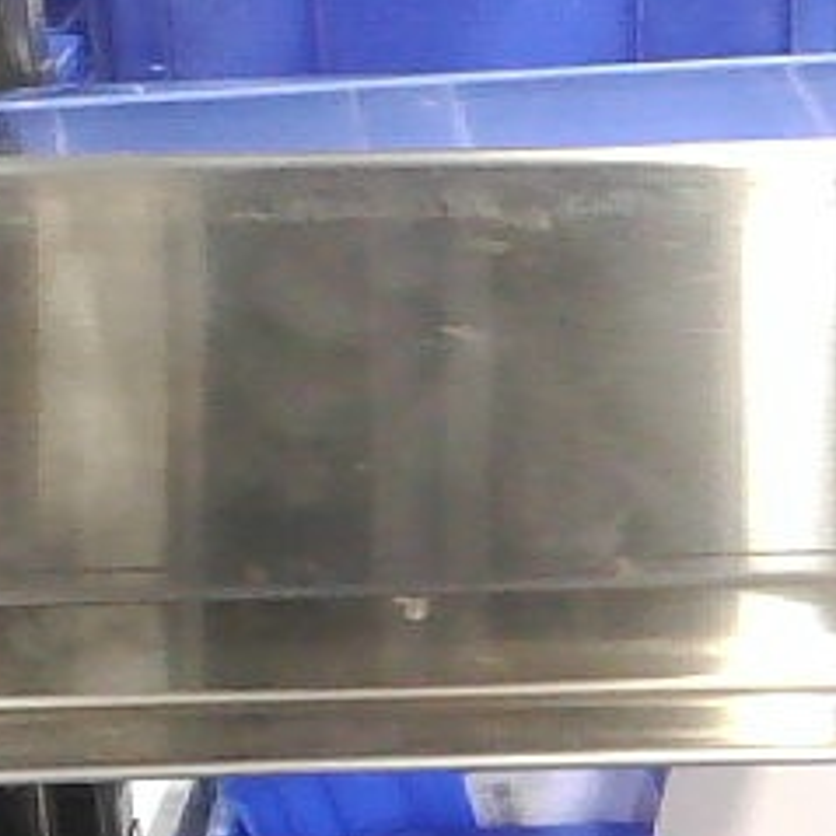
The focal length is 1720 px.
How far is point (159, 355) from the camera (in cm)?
26.1
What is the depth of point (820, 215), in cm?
25.8
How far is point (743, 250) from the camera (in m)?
0.26
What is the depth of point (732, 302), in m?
0.26
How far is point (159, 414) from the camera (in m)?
0.26
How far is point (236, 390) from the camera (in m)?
0.26
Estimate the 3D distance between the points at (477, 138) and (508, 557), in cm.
25.0
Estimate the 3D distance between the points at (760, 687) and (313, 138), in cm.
24.7
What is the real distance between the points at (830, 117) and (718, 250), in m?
0.26
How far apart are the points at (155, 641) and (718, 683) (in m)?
0.10
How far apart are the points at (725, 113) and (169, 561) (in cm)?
28.5
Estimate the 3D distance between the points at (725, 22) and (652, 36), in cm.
3.2
